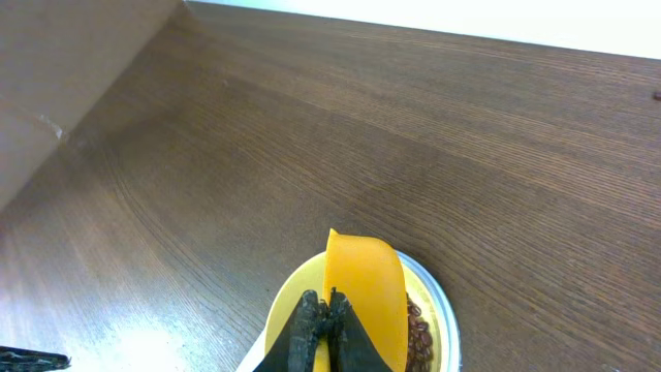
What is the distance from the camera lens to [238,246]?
38.8cm

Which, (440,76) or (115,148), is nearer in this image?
(440,76)

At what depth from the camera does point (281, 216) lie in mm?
381

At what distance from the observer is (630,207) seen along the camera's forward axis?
244 mm

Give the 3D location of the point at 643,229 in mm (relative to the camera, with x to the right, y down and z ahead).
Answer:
(224, 31, 235)

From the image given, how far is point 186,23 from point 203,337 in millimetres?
680

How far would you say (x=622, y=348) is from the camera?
213mm

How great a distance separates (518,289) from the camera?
0.25m

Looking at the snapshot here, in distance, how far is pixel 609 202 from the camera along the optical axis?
0.25 meters

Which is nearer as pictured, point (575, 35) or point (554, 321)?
point (554, 321)

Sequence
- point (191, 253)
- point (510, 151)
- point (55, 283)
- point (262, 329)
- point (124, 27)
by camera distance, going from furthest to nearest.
1. point (124, 27)
2. point (55, 283)
3. point (191, 253)
4. point (262, 329)
5. point (510, 151)

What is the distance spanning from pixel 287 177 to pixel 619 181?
310 mm

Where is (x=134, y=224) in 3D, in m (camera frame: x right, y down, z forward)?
(-0.285, 0.058, 0.492)

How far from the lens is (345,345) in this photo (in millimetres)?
63

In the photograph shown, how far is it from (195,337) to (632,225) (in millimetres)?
402

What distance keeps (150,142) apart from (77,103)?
1.036 feet

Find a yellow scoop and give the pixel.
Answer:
[360,295]

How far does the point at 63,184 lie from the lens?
2.128ft
